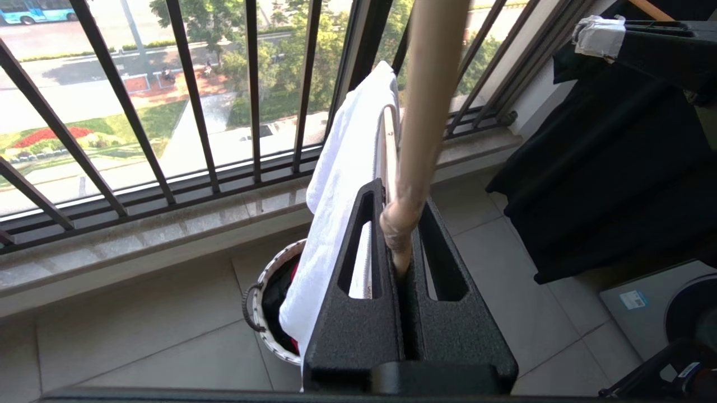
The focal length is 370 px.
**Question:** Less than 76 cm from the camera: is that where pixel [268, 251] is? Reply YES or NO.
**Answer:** NO

